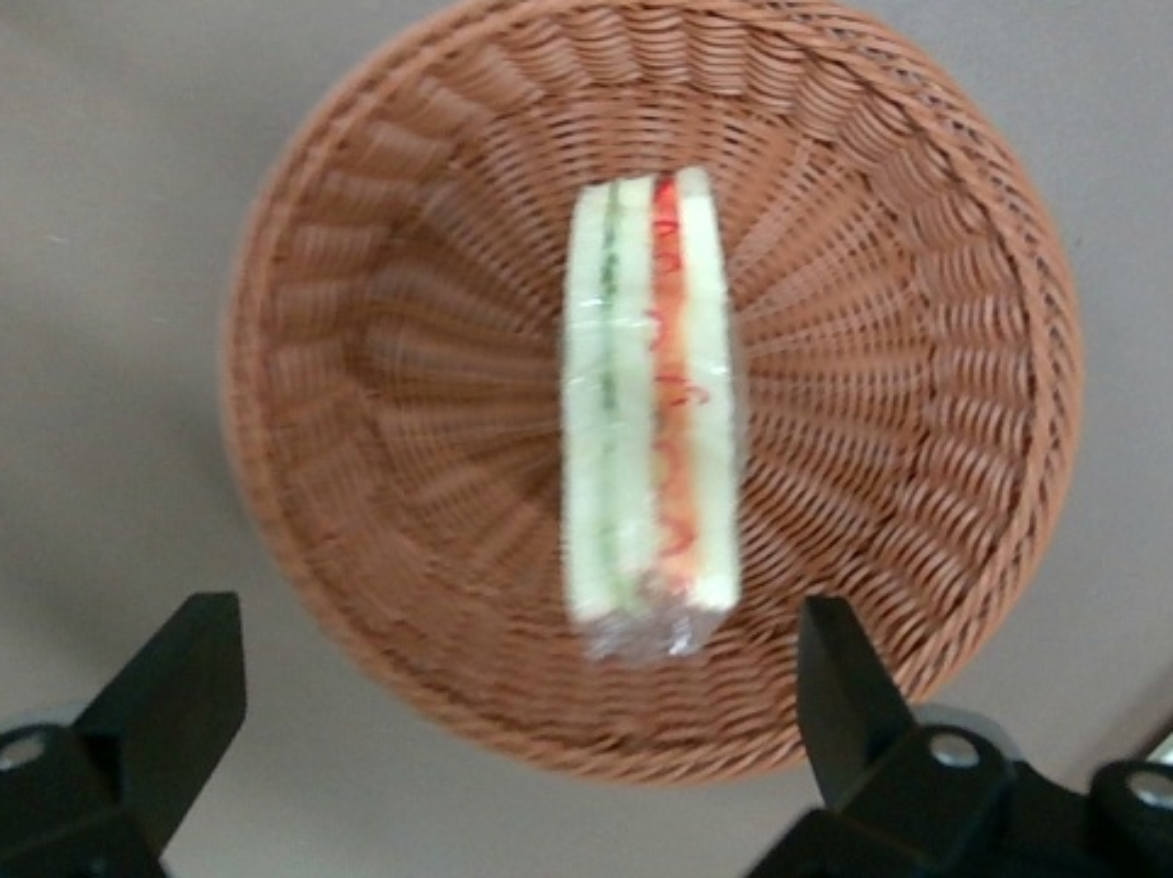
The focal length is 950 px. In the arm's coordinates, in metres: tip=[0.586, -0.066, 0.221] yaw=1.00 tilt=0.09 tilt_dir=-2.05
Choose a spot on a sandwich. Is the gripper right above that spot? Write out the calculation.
Sandwich: pixel (646, 404)
Going straight down, the gripper lands at: (590, 415)
Error right in the picture ≈ 0.016 m
Error up in the picture ≈ 0.003 m
Picture right, in the arm's axes = (cos(yaw), sin(yaw)) = (cos(1.00), sin(1.00)) = (0.540, 0.841)
Picture up, in the arm's axes = (-sin(yaw), cos(yaw)) = (-0.841, 0.540)
Move = error right × picture right + error up × picture up = 0.016 × (0.540, 0.841) + 0.003 × (-0.841, 0.540) = (0.006, 0.015) m
New position = tip + move = (0.586, -0.066) + (0.006, 0.015) = (0.592, -0.051) m
Length of the move = √(0.006² + 0.015²) = 0.016 m
Lined up (within 0.02 m)? 0.016 < 0.02, so yes
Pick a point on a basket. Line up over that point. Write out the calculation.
Basket: pixel (302, 344)
Going straight down, the gripper lands at: (590, 415)
Error right in the picture ≈ -0.114 m
Error up in the picture ≈ 0.006 m
Picture right, in the arm's axes = (cos(yaw), sin(yaw)) = (cos(1.00), sin(1.00)) = (0.540, 0.841)
Picture up, in the arm's axes = (-sin(yaw), cos(yaw)) = (-0.841, 0.540)
Move = error right × picture right + error up × picture up = -0.114 × (0.540, 0.841) + 0.006 × (-0.841, 0.540) = (-0.067, -0.093) m
New position = tip + move = (0.586, -0.066) + (-0.067, -0.093) = (0.519, -0.159) m
Length of the move = √((-0.067)² + (-0.093)²) = 0.115 m
Lined up before moving (within 0.02 m)? 0.115 ≥ 0.02, so no
